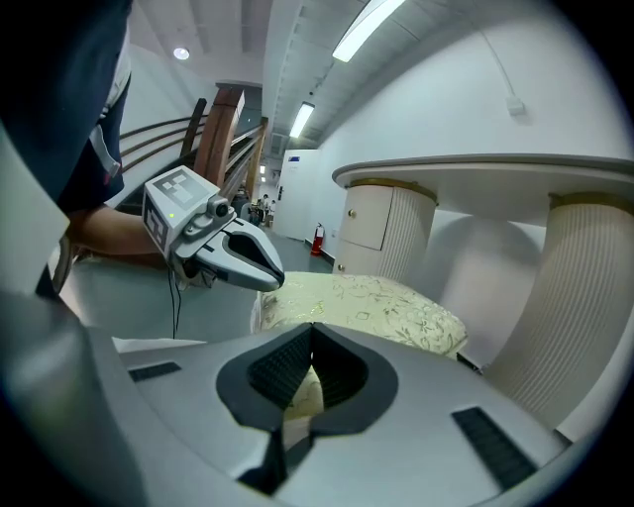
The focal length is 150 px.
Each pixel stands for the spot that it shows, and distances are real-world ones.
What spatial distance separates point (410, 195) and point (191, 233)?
0.588 metres

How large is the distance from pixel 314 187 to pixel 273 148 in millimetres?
2273

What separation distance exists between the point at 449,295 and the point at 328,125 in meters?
3.534

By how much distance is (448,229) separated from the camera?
0.663 meters

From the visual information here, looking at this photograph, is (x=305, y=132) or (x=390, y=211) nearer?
(x=390, y=211)

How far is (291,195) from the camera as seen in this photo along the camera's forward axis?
325.5 centimetres

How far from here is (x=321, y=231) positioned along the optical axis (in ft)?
7.283

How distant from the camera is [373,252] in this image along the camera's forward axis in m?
0.524

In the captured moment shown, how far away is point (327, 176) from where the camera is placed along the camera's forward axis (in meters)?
2.394

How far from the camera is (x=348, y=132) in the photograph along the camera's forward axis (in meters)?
1.807

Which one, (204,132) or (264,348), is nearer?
(264,348)

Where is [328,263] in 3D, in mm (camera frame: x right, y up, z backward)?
(180, -216, -2081)

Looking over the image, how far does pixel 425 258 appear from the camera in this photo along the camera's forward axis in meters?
0.786

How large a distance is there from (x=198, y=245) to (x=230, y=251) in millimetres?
39

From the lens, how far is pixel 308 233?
10.104ft

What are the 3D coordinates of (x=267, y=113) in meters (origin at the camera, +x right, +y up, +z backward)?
(-0.912, 2.595, -2.211)
